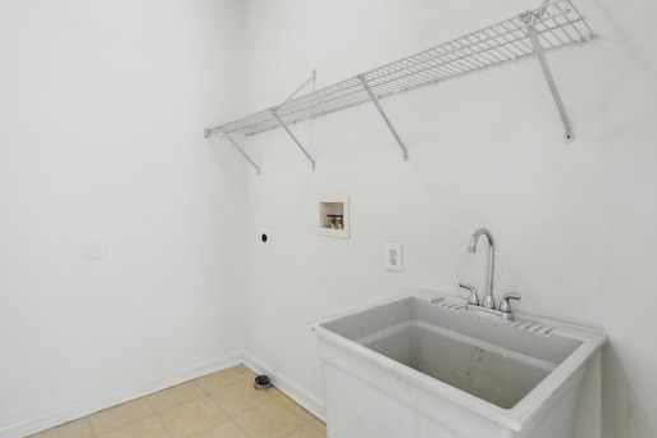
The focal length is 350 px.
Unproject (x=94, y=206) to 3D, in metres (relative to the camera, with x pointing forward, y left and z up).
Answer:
(2.02, 1.41, 0.07)

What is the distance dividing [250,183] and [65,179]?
1.17m

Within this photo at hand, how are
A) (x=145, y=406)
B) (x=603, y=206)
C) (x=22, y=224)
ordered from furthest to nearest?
(x=145, y=406) > (x=22, y=224) > (x=603, y=206)

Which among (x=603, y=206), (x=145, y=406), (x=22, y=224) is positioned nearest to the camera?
(x=603, y=206)

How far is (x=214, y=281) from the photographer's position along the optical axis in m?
2.58

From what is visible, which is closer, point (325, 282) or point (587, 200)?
point (587, 200)

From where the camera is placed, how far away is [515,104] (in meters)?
1.28

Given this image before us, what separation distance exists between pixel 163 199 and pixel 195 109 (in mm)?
679

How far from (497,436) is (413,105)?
126cm

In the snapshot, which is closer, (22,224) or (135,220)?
(22,224)

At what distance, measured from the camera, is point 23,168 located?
1.78 meters

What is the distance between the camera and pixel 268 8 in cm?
242

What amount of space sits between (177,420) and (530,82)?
238 centimetres

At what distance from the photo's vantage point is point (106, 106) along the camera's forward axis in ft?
6.72

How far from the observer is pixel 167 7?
2271 mm

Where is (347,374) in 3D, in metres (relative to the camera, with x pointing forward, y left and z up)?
(1.08, -0.05, -0.47)

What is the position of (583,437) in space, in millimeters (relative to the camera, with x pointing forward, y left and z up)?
(1119, -755, -650)

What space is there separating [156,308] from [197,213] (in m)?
0.69

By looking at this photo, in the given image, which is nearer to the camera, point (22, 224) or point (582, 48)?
point (582, 48)

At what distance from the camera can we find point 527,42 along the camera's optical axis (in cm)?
120

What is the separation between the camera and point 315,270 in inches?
83.3

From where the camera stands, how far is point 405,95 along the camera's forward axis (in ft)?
5.28

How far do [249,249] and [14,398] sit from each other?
5.16 feet
